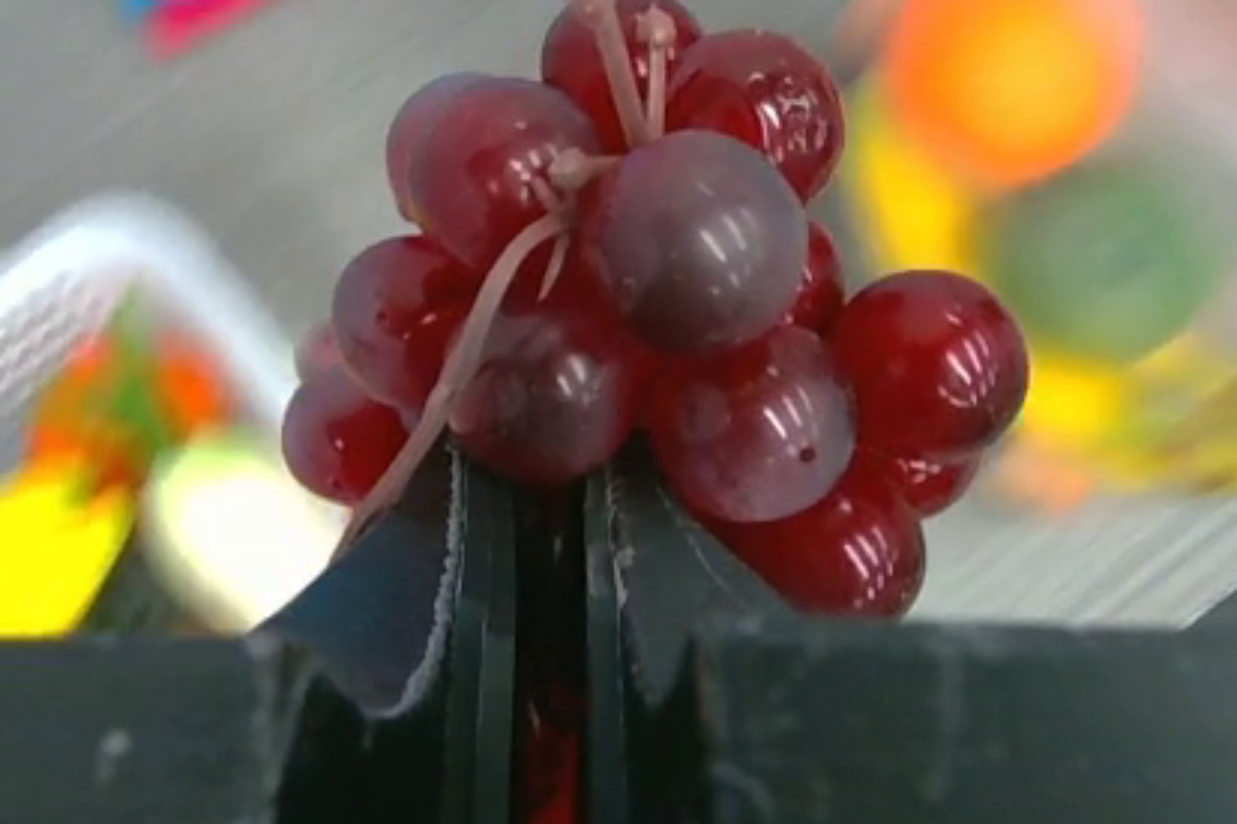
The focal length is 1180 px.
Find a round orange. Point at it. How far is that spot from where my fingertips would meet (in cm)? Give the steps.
Where the fingertips would meet: at (545, 432), depth ≈ 14.9 cm
Round orange: at (1010, 43), depth ≈ 36.4 cm
Ahead = object depth − fingertip depth = 36.4 − 14.9 = 21.5 cm
Right of the fingertips ≈ 14.0 cm
Down from the fingertips ≈ -9.4 cm
Total distance = √(ahead² + right² + down²) = √(21.5² + 14.0² + (-9.4)²) = 27.3 cm
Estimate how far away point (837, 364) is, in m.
0.122
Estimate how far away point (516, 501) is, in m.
0.113
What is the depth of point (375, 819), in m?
0.048
